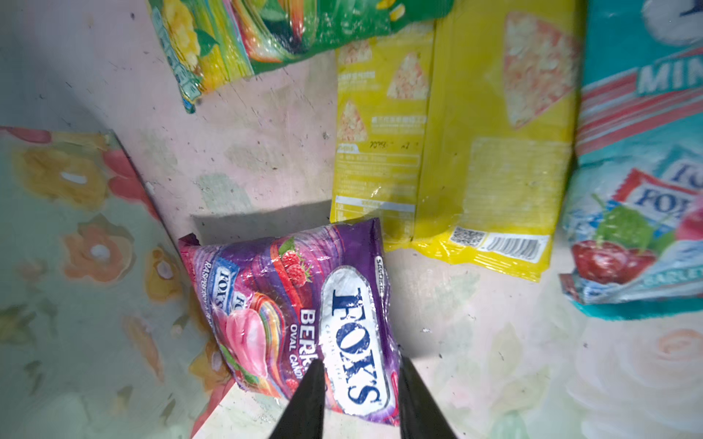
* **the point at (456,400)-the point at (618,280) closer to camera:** The point at (618,280)
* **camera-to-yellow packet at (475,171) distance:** 12 centimeters
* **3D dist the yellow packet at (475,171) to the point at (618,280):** 8 centimeters
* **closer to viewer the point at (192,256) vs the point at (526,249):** The point at (526,249)
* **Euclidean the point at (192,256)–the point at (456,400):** 22 centimeters
